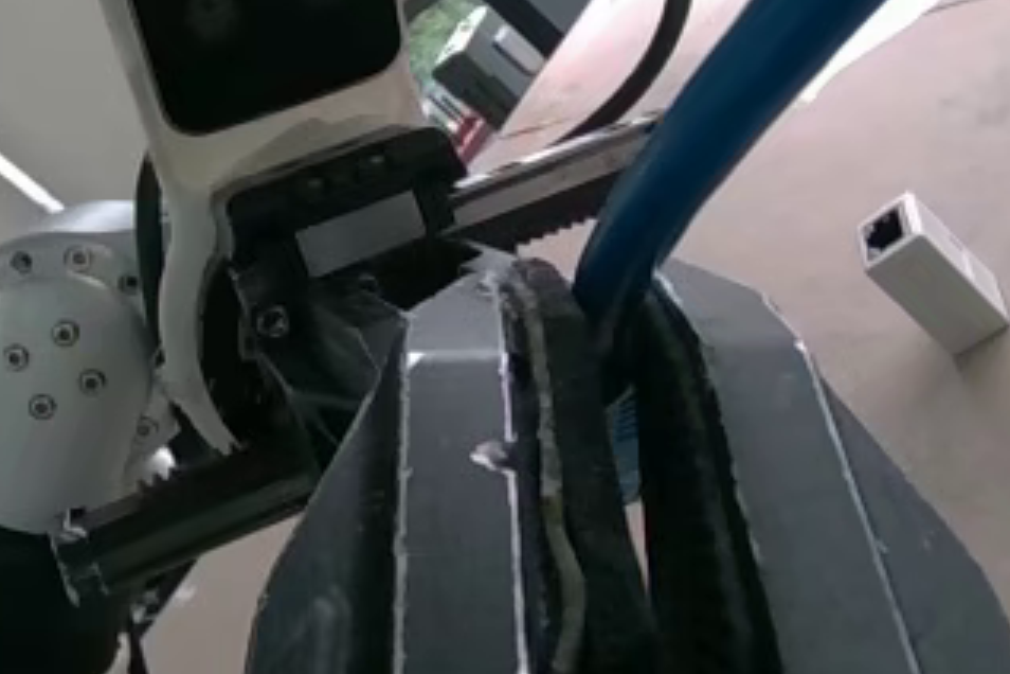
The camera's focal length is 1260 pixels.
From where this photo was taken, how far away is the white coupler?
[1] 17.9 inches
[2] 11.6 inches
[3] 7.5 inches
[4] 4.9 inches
[2]
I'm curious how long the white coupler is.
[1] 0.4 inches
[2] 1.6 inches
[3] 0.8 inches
[2]
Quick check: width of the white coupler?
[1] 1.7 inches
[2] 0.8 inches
[2]
